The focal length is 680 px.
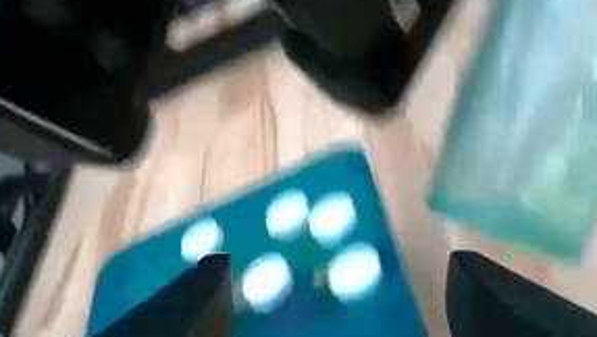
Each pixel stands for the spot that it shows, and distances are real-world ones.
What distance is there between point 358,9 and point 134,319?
0.307ft

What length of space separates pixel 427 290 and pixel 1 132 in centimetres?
30.2

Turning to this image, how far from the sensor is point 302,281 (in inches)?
13.72

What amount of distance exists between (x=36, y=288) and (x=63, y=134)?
513mm

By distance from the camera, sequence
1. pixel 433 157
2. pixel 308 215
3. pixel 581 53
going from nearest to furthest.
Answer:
pixel 581 53, pixel 308 215, pixel 433 157

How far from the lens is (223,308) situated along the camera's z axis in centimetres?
9.5

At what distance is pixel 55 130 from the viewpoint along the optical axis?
0.411 ft

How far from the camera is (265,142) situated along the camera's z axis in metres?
0.587

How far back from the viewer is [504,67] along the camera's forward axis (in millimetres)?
91

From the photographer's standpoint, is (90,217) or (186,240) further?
(90,217)

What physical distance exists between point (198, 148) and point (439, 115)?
24.2 cm

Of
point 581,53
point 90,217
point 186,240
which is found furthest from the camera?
point 90,217

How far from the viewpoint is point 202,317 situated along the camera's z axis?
3.23 inches

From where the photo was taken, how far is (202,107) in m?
0.701

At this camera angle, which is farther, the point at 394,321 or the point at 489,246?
the point at 489,246

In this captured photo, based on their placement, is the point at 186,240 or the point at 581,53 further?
the point at 186,240

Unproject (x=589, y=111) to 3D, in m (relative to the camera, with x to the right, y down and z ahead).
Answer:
(0.038, -0.007, 0.089)

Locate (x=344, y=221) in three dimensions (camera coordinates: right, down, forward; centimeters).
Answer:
(2.4, 2.8, 36.2)

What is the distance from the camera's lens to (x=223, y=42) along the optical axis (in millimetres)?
766

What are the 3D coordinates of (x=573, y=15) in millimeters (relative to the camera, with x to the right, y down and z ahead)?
(35, -20, 87)

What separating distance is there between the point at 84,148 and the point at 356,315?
0.669 feet

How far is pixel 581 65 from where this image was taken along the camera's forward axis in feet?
0.288

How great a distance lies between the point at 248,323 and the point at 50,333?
255 mm
